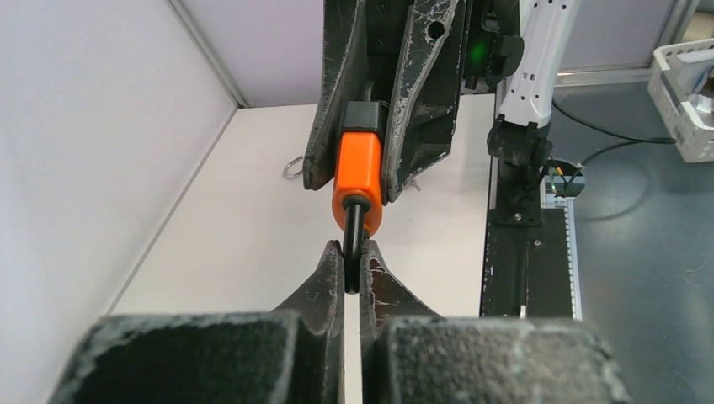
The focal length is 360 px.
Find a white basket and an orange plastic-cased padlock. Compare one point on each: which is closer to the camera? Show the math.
White basket: at (692, 134), depth ≈ 53.7 cm
Orange plastic-cased padlock: at (358, 170), depth ≈ 13.5 cm
Depths: 13.5 < 53.7
Closer to the camera: orange plastic-cased padlock
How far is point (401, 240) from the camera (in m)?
0.641
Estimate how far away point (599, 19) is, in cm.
67.1
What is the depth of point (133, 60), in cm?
77.8
